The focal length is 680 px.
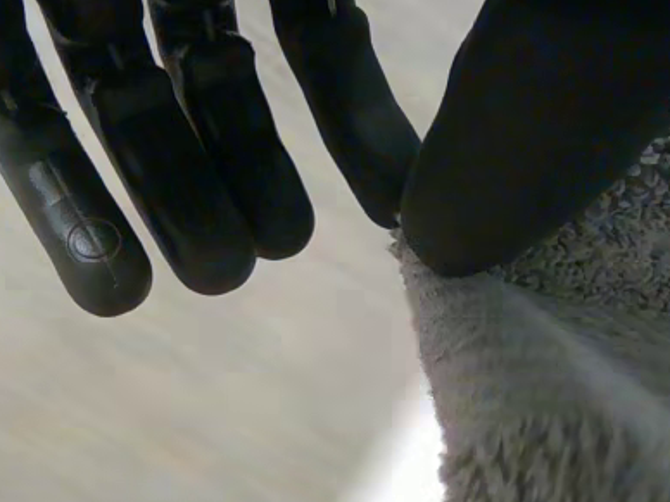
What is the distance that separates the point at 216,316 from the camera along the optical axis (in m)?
0.519

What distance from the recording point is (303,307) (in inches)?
21.05

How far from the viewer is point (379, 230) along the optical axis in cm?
55.4

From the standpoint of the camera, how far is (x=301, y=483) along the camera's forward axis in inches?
20.63

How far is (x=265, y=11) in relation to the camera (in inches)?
21.52

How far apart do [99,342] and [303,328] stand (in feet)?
0.515

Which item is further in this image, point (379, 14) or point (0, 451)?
point (379, 14)

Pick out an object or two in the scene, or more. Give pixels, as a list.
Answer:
- towel (646, 445)

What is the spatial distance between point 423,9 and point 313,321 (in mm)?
272

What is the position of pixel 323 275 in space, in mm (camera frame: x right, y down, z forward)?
(-10, 20, 541)

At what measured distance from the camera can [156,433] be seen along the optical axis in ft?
1.647

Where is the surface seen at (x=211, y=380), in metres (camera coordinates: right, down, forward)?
(-0.096, 0.100, 0.514)

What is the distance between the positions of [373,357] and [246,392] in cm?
10.6

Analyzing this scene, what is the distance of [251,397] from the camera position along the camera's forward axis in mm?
520

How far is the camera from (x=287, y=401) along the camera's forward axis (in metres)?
0.526

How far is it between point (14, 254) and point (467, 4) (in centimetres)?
41.5
